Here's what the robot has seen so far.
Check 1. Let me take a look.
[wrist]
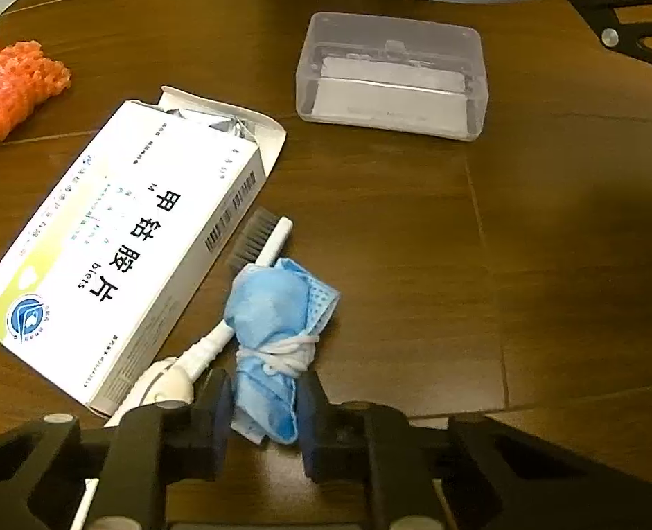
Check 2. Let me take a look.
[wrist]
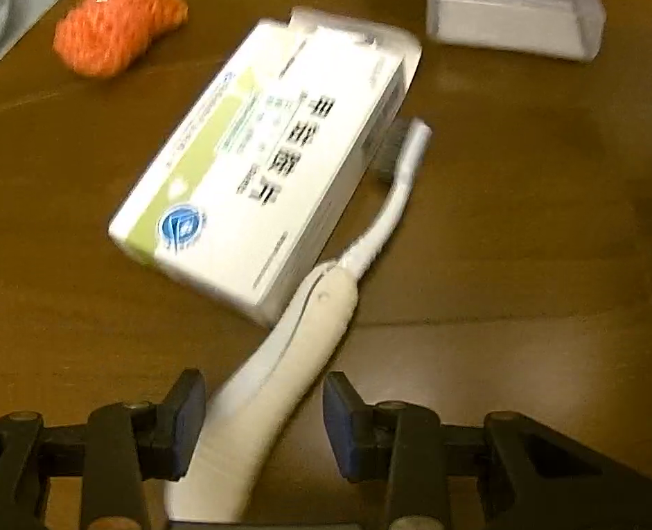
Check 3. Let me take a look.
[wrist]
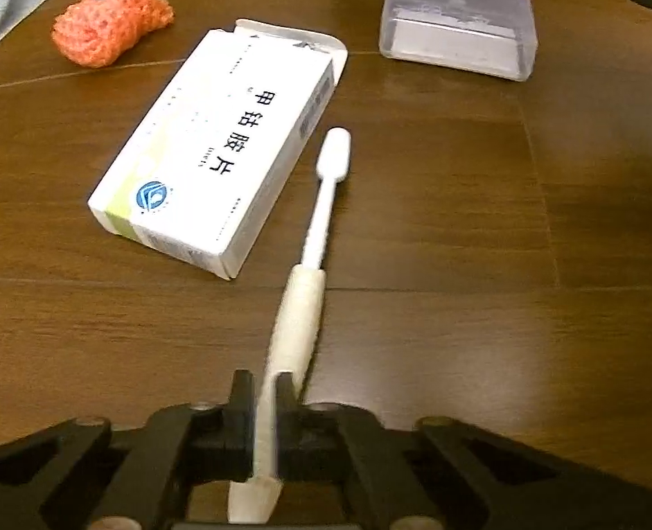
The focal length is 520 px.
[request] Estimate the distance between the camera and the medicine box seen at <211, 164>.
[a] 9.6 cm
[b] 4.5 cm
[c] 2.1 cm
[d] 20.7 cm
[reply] d
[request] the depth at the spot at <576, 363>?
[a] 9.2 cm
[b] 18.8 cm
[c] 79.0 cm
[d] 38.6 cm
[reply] b
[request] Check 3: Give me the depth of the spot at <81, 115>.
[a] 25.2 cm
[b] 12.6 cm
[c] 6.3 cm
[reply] a
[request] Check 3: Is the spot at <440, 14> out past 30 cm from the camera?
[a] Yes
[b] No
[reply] b
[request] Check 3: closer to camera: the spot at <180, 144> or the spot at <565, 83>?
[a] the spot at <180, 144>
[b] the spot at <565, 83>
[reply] a
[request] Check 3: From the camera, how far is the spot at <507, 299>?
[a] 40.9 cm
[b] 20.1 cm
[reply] b
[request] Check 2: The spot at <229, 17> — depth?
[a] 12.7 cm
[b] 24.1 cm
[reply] b
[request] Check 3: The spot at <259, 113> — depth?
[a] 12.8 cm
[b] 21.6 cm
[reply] b
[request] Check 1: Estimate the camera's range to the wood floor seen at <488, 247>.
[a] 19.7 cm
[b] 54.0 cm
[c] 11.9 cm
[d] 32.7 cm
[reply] a
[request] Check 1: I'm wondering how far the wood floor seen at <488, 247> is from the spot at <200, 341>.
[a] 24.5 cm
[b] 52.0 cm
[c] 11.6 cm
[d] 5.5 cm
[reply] c
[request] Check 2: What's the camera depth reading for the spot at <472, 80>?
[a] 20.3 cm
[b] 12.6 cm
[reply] a
